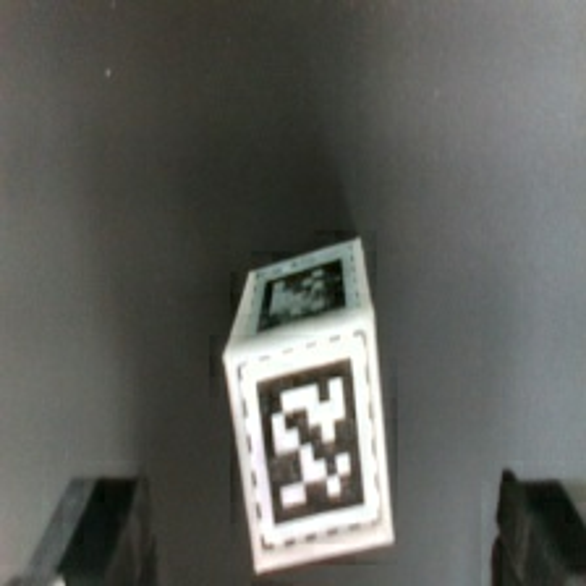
Prompt: How far is point 194,466 to point 545,315 (inches)? Round it. Answer in JSON.
Response: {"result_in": 4}

Prompt: Which of these is closer to the viewer: point 137,82 or point 14,555? Answer in JSON.
Response: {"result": "point 137,82"}

Prompt: Check whether the distance from the camera to point 438,273 exceeds 7 inches. Answer in JSON.
Response: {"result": false}

Prompt: please estimate depth for point 545,315
Report lengths in inches. Round it. Answer in JSON.
Response: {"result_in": 4}

